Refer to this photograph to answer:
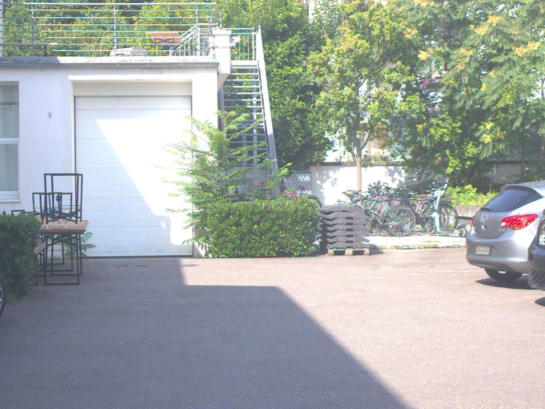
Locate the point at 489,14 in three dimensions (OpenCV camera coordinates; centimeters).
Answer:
(602, -524, 3309)

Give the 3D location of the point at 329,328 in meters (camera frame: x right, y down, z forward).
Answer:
(0.60, 1.27, 12.36)

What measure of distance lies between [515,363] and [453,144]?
75.6 ft

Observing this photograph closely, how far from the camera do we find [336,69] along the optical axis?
3086 cm

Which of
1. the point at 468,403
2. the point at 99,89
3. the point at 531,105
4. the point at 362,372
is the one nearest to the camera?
the point at 468,403

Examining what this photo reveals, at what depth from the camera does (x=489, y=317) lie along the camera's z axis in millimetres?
13331

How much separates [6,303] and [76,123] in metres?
12.8

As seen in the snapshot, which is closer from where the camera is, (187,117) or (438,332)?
(438,332)

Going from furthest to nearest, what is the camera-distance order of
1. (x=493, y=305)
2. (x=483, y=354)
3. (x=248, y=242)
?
(x=248, y=242), (x=493, y=305), (x=483, y=354)

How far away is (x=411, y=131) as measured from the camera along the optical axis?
36.7 m

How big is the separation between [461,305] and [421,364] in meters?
4.90

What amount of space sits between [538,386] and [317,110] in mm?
27124

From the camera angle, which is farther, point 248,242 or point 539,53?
point 539,53

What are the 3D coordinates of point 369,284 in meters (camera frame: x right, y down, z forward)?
(1.40, 1.16, 17.27)

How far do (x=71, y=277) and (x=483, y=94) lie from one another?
51.6 ft

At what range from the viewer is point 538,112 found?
28782 millimetres

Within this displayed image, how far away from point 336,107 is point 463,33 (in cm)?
613

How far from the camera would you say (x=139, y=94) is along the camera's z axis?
2489 cm

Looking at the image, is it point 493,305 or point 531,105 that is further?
point 531,105

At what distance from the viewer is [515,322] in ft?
42.0

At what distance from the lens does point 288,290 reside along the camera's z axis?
16351 millimetres

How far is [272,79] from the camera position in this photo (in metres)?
35.8

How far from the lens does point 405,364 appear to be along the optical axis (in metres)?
10.0
